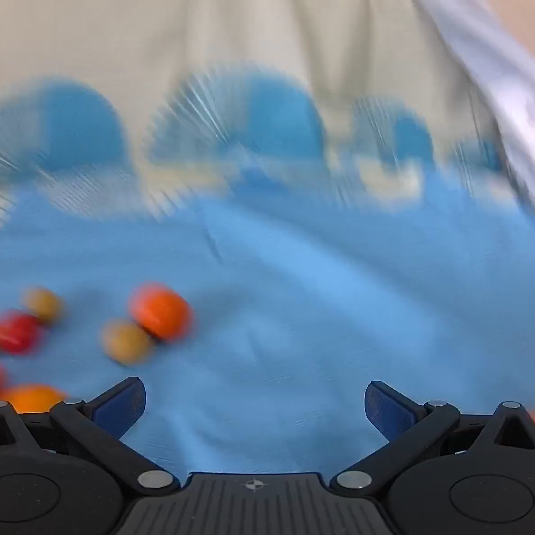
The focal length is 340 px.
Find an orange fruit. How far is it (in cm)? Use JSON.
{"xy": [160, 316], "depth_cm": 21.0}
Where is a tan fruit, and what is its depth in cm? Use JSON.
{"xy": [126, 341], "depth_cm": 20.0}
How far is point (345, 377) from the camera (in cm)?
20.4
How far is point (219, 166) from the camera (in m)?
0.447
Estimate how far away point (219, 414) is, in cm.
17.7
